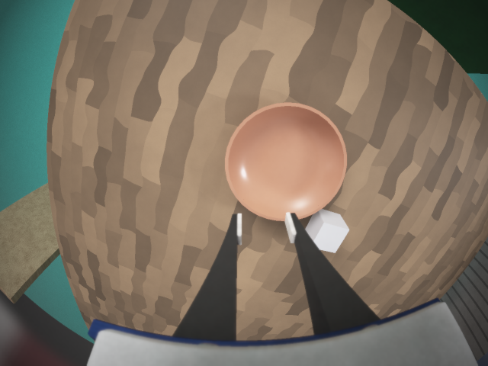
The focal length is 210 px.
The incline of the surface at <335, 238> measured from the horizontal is 0°.
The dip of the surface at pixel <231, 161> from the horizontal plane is 51°.
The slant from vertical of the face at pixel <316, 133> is 56°.
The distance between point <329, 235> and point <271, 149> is 10.6 centimeters.
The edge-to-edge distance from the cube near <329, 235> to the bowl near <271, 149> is 0.9 centimeters.
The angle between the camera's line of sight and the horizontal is 68°.
